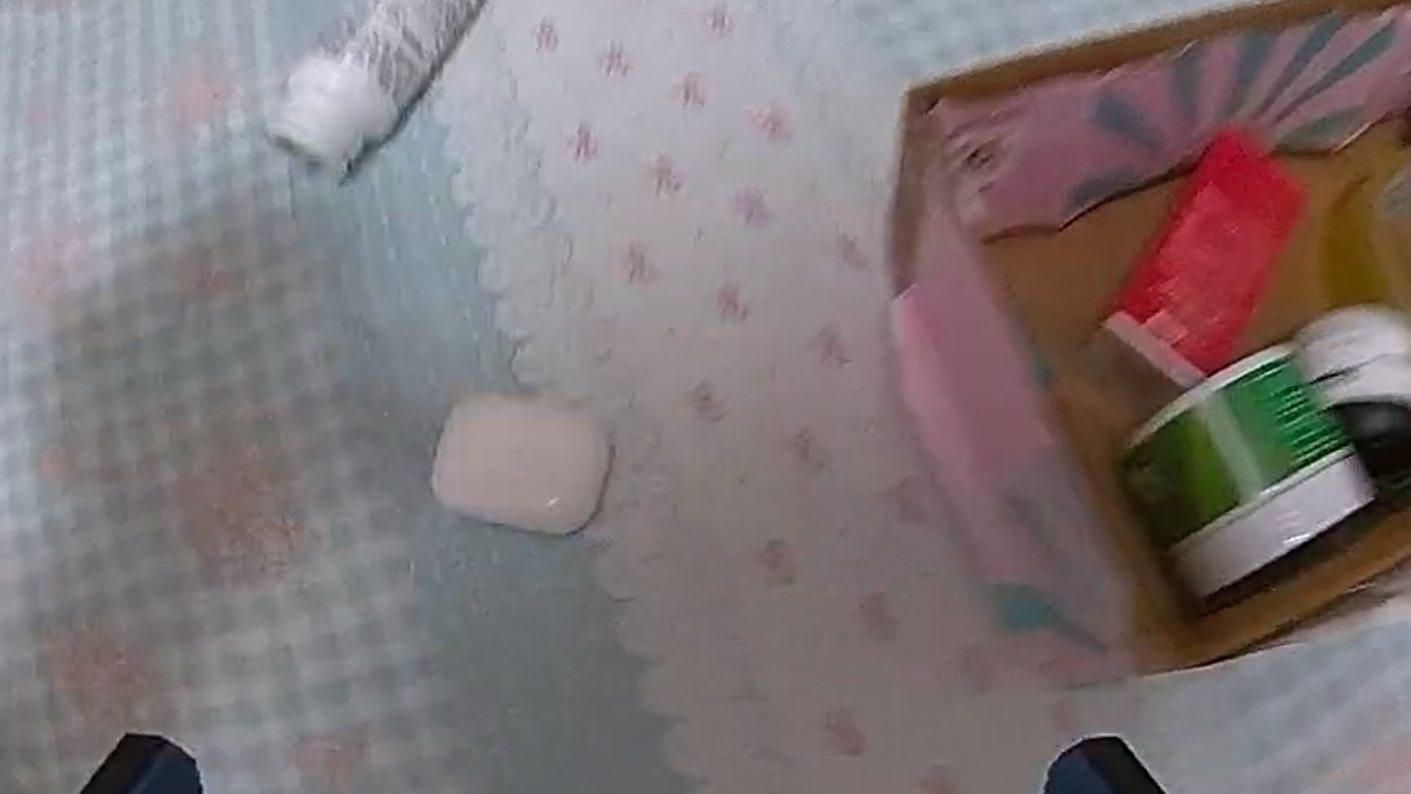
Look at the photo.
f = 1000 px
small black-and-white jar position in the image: column 1372, row 370
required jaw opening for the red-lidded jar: not in frame
